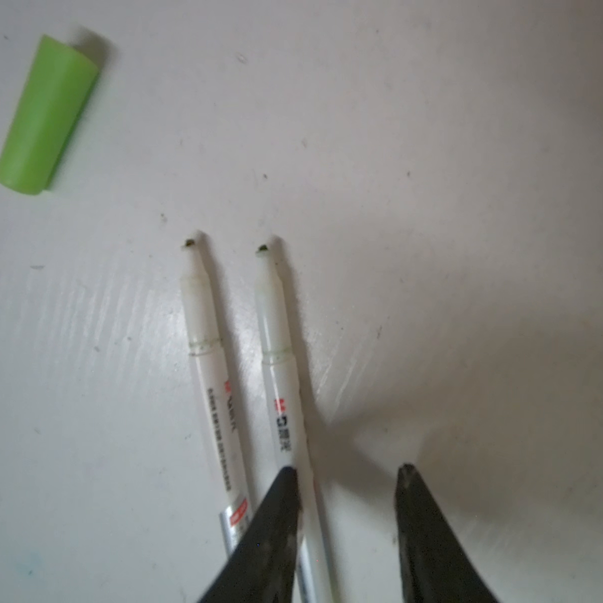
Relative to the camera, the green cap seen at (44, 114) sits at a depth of 92 mm.
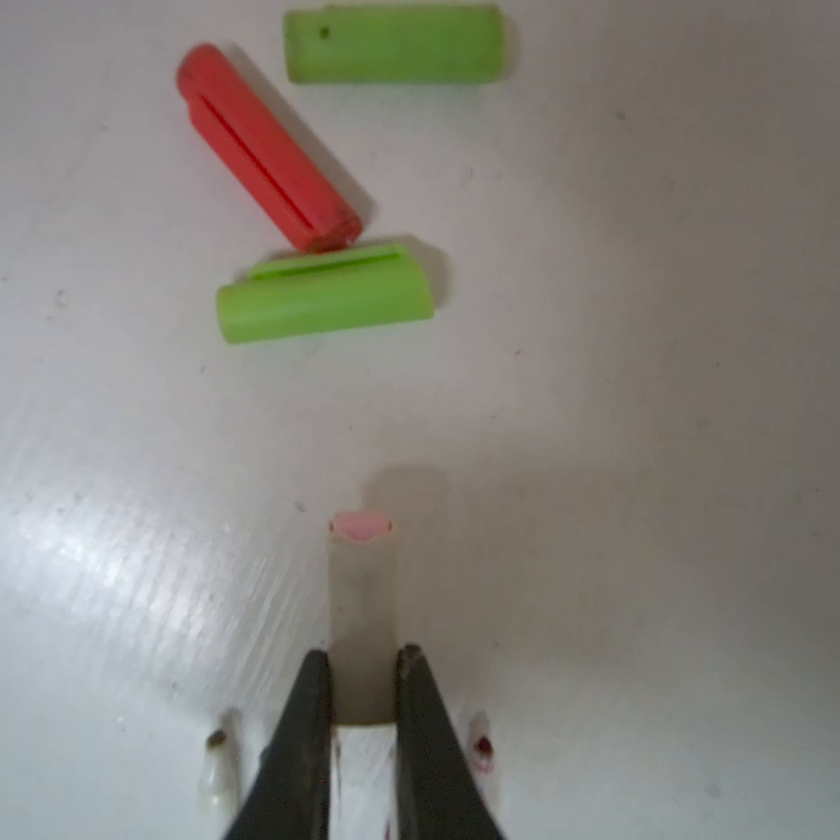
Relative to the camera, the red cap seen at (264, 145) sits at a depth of 86 mm.
